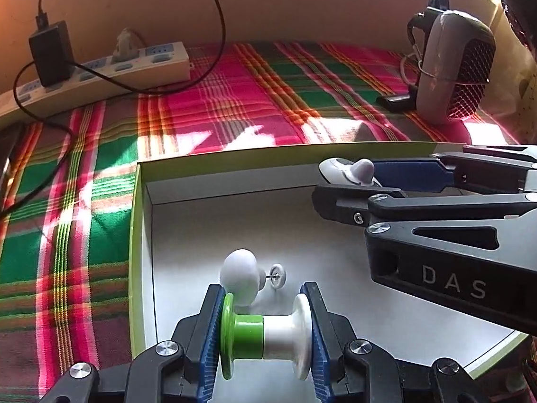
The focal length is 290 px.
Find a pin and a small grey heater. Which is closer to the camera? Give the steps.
Pin: at (242, 276), depth: about 12.4 cm
Small grey heater: at (454, 70), depth: about 21.1 cm
Comparison: 12.4 < 21.1
Answer: pin
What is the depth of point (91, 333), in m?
0.121
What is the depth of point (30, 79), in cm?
28.9
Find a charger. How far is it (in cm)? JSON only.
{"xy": [51, 55], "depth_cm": 21.3}
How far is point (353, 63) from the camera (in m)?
0.362
